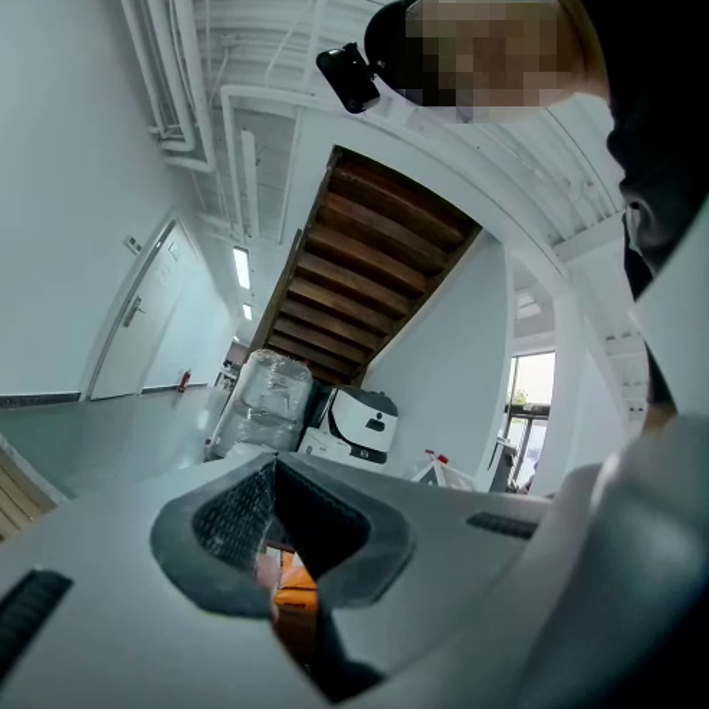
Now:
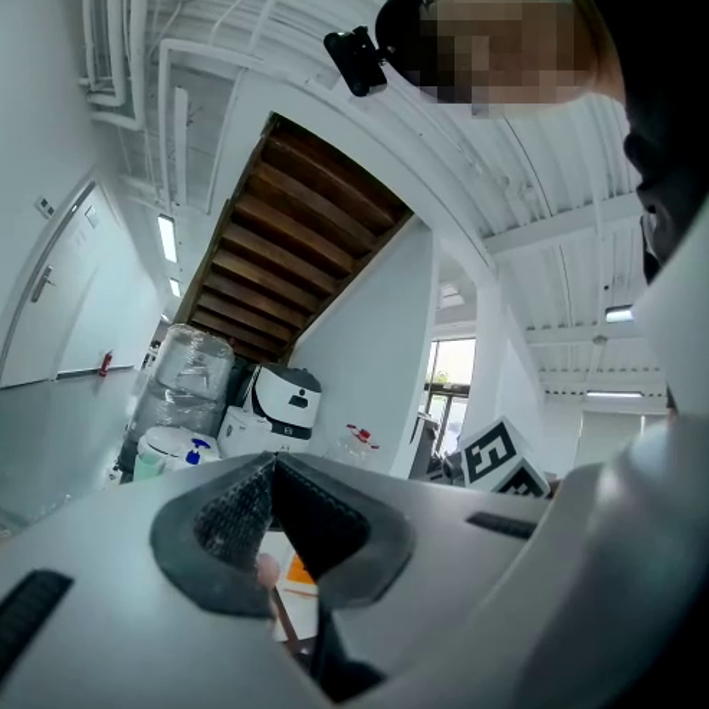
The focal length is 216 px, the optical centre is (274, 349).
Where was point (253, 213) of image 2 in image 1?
[325, 241]
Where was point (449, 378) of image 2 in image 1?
[528, 398]
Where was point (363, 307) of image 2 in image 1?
[439, 327]
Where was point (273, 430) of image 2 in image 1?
[352, 453]
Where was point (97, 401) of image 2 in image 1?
[174, 414]
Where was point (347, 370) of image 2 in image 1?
[424, 393]
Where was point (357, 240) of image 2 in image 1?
[429, 259]
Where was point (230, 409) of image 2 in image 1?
[310, 430]
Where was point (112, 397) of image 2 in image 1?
[188, 411]
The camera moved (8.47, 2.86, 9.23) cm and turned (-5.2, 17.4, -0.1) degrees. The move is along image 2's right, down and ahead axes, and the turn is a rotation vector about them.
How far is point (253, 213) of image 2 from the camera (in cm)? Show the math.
In image 1: (325, 241)
Lens distortion: too large to triangulate
Depth by eye ≈ 148.6 cm
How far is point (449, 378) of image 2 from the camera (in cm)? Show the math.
In image 1: (528, 398)
Lens distortion: too large to triangulate
Depth by eye ≈ 364.8 cm
